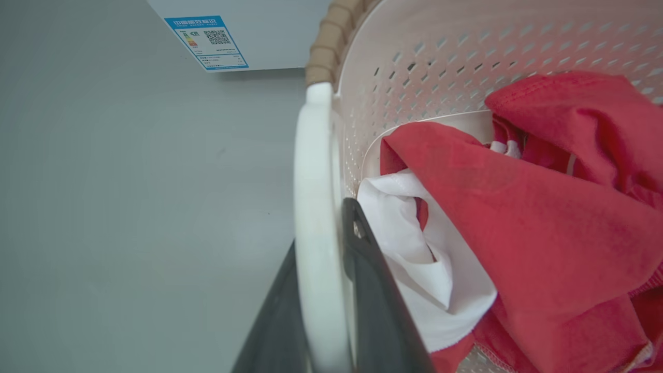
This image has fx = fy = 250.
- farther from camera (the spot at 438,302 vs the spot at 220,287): the spot at 220,287
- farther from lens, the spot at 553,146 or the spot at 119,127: the spot at 119,127
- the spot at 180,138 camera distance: 27.9 cm
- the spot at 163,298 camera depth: 25.1 cm
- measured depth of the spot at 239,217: 26.4 cm
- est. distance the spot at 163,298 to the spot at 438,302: 26.3 cm
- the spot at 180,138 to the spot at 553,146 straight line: 33.2 cm
